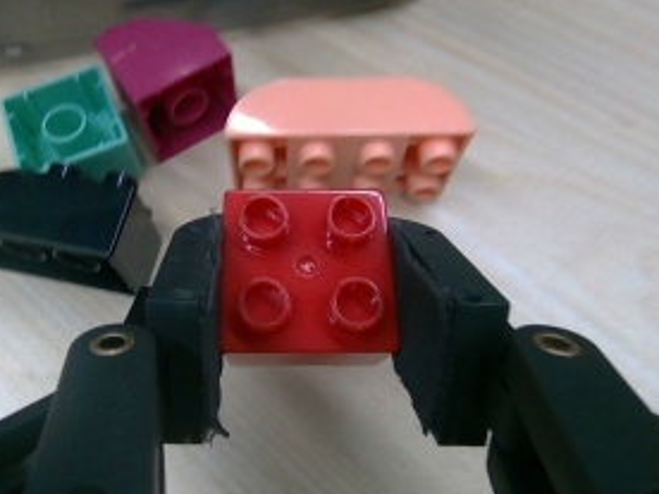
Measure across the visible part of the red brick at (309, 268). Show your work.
Physical size ≈ 3.2 cm
Opposite edges: (309, 192), (309, 354)
Apparent size = 354 − 192 = 162 px
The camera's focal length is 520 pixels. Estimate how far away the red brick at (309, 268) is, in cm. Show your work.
Depth = focal length × physical size ÷ apparent size = 520 × 3.2 ÷ 162 = 10.3 cm
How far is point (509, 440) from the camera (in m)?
0.069
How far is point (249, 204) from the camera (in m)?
0.099
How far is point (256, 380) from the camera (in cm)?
13.8
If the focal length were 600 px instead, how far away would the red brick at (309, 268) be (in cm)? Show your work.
Depth = focal length × physical size ÷ apparent size = 600 × 3.2 ÷ 162 = 11.9 cm
